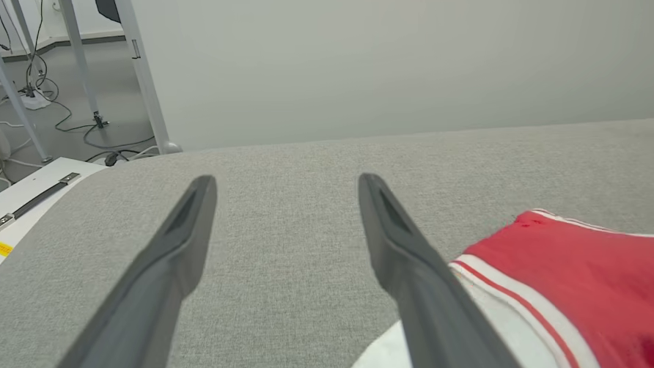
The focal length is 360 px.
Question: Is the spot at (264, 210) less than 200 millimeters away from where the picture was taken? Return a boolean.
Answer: false

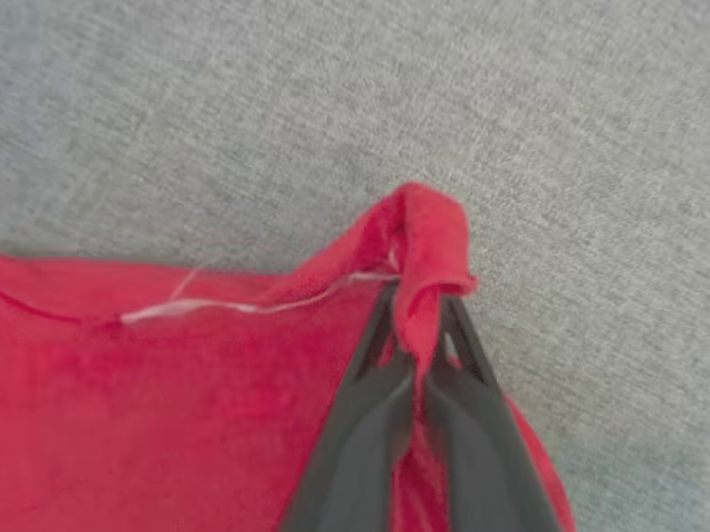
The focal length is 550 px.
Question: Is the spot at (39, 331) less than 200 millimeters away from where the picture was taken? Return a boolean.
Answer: true

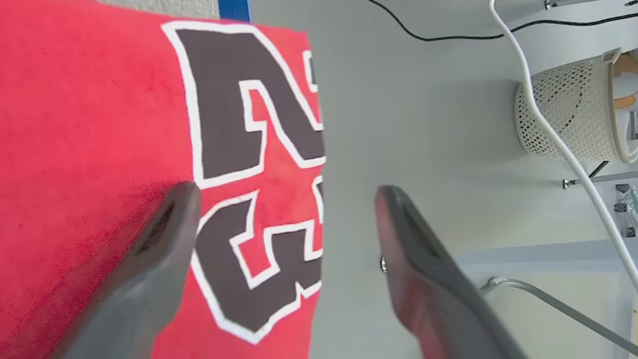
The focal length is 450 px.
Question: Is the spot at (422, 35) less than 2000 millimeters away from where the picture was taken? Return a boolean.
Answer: true

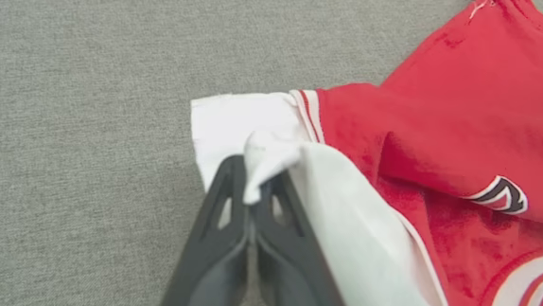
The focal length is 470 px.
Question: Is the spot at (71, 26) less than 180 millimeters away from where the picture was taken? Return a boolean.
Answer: false

